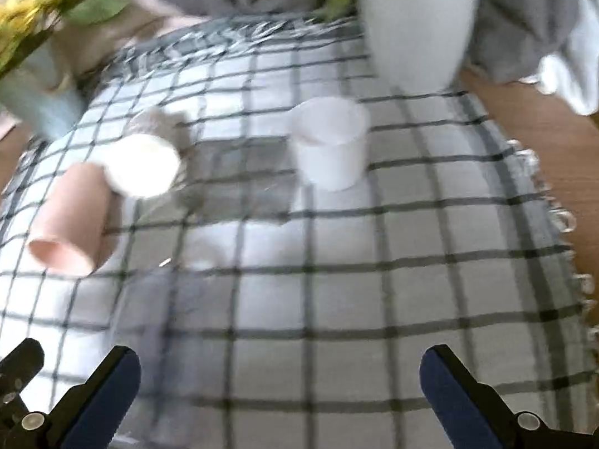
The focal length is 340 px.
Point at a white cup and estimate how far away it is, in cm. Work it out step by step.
Pixel: (330, 143)
Endpoints: (289, 144), (367, 144)
Size in pixels = 367 - 289 = 78 px
Actual size ≈ 6.3 cm
Distance from the camera = focal length × actual size / size in pixels = 340 × 6.3 / 78 = 27.5 cm
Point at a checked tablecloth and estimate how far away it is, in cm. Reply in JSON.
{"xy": [330, 313], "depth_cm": 24.9}
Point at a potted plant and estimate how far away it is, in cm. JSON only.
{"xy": [417, 24], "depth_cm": 27.7}
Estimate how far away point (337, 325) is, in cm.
24.4
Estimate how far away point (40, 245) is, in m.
0.29
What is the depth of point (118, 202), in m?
0.35
